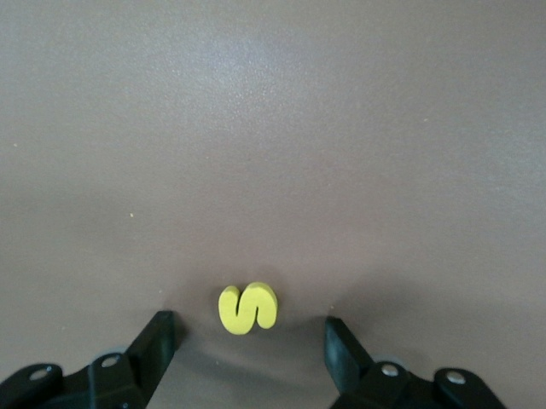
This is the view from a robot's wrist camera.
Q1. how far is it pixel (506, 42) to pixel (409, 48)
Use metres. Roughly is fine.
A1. about 0.04 metres

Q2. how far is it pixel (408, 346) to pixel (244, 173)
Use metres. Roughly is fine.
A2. about 0.11 metres

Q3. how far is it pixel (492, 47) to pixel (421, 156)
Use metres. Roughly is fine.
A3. about 0.05 metres

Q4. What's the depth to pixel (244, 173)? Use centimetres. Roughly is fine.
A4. about 15 centimetres

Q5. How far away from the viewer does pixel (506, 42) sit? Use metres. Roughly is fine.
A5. about 0.14 metres

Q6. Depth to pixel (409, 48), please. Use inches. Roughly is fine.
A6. about 6 inches

